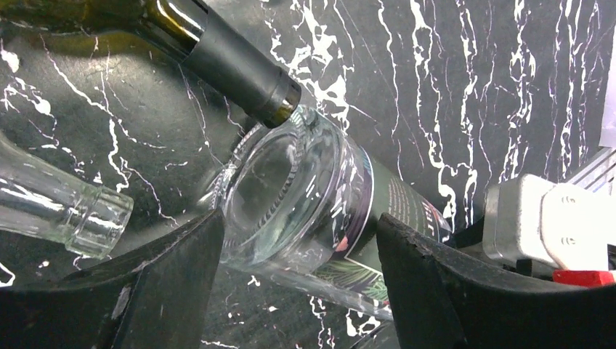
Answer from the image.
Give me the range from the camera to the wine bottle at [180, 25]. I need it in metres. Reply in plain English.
Roughly 0.125 m.

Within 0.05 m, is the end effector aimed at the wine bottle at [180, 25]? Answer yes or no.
No

